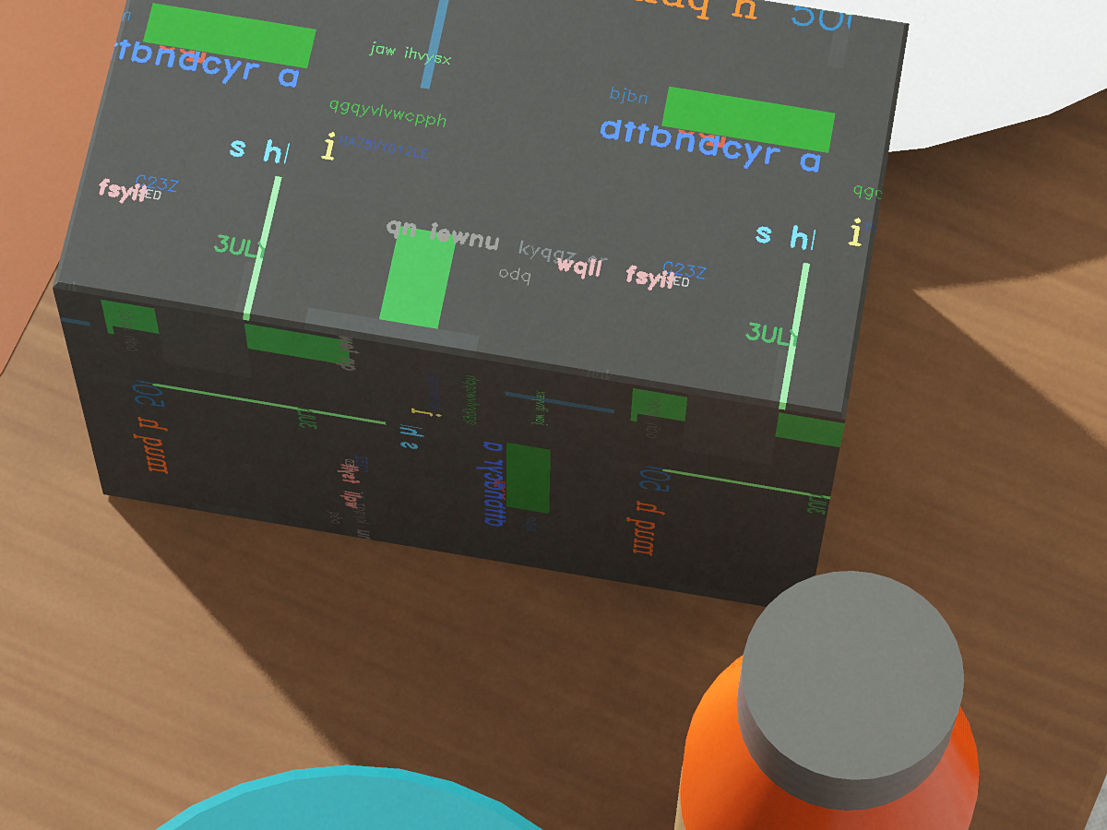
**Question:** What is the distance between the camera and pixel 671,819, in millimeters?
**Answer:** 651 millimeters.

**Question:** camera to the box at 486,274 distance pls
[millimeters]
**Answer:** The box at 486,274 sits about 600 millimeters away.

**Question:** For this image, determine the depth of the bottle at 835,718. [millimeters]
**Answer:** The depth is 524 millimeters.

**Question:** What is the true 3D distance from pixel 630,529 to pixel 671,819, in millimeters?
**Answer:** Estimated: 49 millimeters.

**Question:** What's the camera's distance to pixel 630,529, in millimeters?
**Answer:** 645 millimeters or so.

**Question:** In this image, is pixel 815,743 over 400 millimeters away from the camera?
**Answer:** yes

